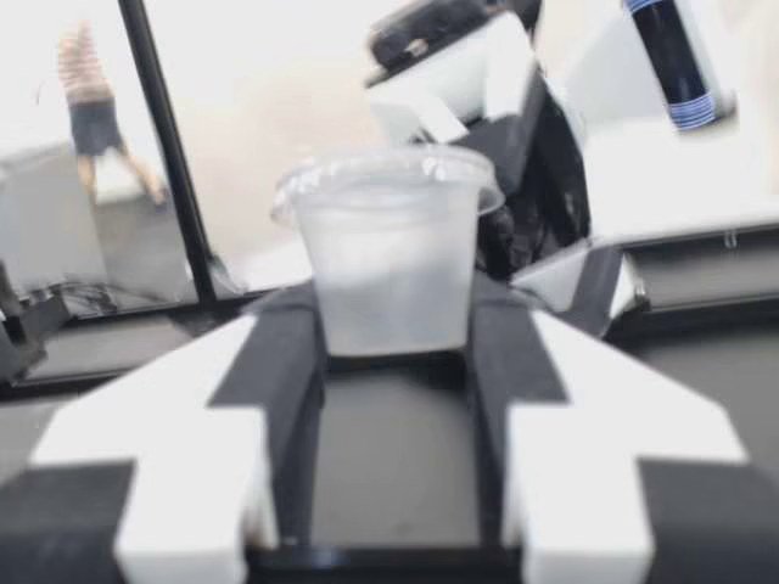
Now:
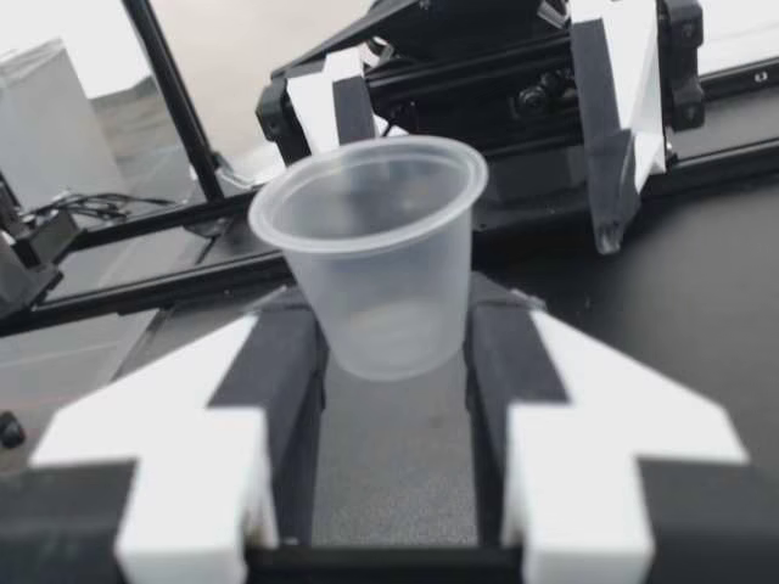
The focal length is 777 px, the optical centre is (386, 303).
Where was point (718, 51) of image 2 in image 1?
[693, 217]
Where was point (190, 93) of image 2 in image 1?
[199, 199]
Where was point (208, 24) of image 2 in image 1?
[225, 139]
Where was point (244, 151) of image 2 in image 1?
[242, 257]
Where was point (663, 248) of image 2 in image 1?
hidden
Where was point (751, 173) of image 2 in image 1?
[718, 325]
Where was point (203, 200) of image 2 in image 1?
[196, 300]
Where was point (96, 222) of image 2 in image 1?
[87, 310]
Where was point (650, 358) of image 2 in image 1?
hidden
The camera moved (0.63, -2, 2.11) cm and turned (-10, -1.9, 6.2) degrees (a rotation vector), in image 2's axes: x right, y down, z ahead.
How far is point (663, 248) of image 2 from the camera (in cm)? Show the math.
Same point in image 1: hidden, so can't triangulate
Depth by eye ≈ 50.2 cm
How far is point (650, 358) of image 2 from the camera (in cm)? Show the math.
Same point in image 1: hidden, so can't triangulate
Depth by eye ≈ 40.7 cm
